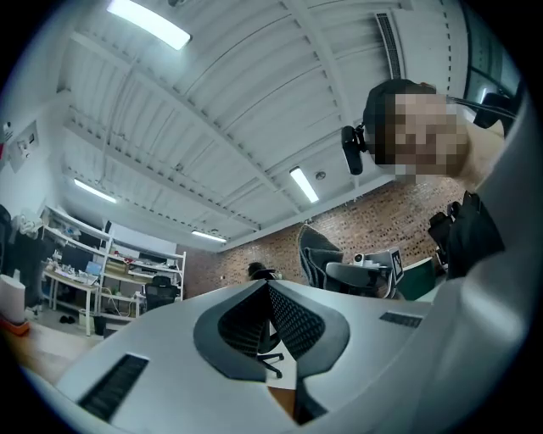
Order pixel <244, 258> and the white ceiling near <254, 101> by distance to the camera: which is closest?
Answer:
the white ceiling near <254, 101>
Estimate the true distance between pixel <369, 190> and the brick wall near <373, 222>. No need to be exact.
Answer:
about 0.9 meters
